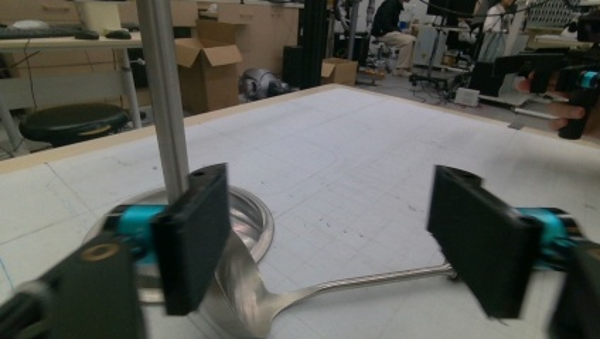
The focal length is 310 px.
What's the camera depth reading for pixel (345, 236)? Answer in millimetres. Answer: 262
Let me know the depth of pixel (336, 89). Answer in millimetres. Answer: 762
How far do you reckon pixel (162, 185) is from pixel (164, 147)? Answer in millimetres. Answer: 112
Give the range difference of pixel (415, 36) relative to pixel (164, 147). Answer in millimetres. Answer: 4256
